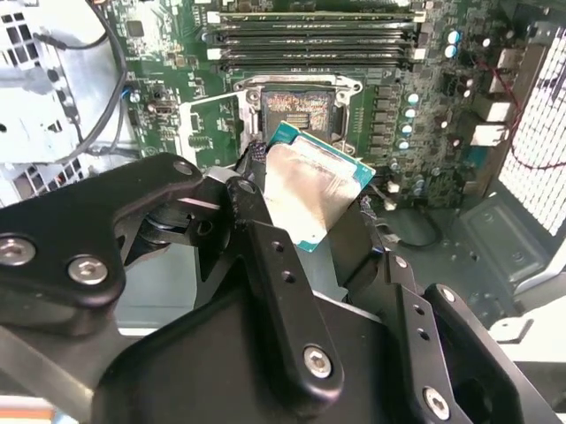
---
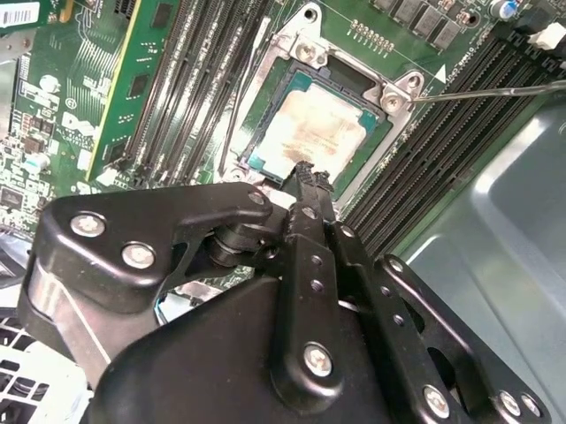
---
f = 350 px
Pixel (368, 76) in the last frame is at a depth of 158 mm.
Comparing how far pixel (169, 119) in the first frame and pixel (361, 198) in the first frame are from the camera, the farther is pixel (169, 119) in the first frame.
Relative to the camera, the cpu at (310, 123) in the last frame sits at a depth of 165 mm.
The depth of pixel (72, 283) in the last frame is 65 mm.
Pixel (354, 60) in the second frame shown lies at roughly 155 mm from the camera.
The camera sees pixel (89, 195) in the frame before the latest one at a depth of 76 mm.
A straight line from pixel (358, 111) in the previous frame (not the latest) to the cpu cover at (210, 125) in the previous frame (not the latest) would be 125 mm long.
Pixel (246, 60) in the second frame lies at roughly 156 mm from the camera.
